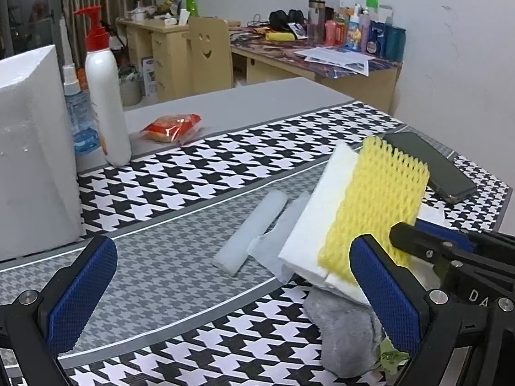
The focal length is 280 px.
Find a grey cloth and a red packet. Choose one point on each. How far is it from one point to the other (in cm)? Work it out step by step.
Grey cloth: at (345, 330), depth ≈ 14.2 cm
Red packet: at (173, 127), depth ≈ 38.0 cm
Offset across the image ≈ 21.2 cm
Depth offset = 38.0 - 14.2 = 23.8 cm
Distance = sqrt(offset across the image^2 + depth offset^2) = sqrt(21.2^2 + 23.8^2) = 31.9 cm
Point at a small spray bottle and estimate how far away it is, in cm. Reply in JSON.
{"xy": [77, 115], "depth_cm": 34.5}
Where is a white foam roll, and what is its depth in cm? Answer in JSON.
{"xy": [251, 234], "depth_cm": 24.1}
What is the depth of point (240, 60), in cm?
111.7
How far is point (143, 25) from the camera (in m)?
1.999
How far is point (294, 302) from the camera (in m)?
0.191
